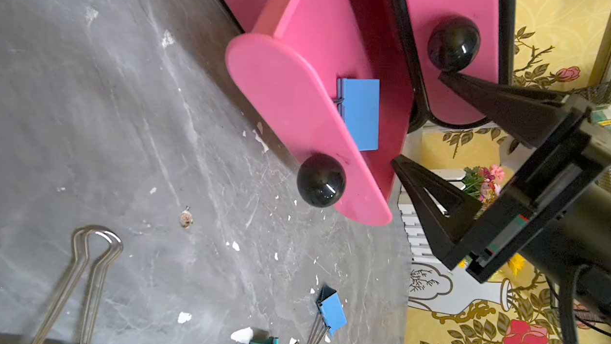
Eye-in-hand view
To grasp the black knob at pixel (x=456, y=35), the gripper must open about 0.03 metres.
